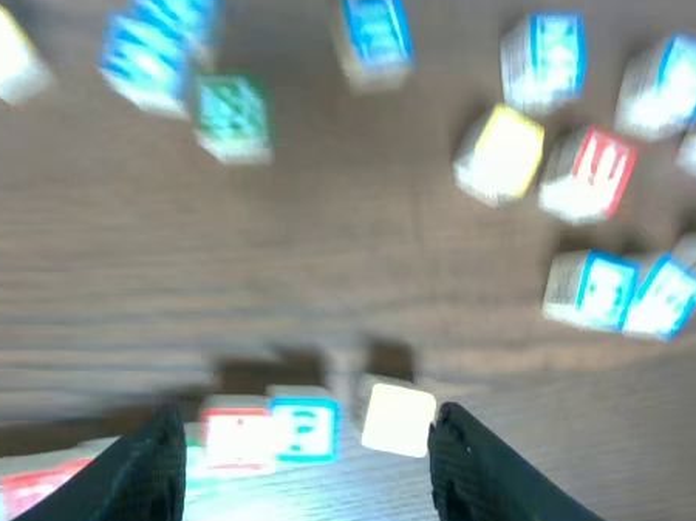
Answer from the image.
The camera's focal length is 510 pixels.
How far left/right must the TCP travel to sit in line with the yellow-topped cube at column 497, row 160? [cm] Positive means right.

10.0

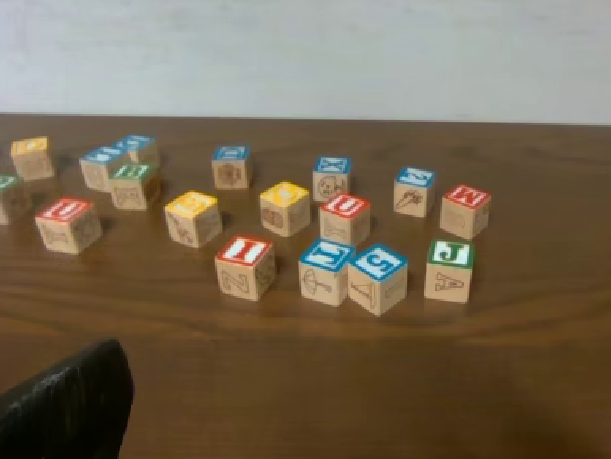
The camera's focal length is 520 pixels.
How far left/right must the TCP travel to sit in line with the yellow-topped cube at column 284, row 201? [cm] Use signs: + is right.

-7.6

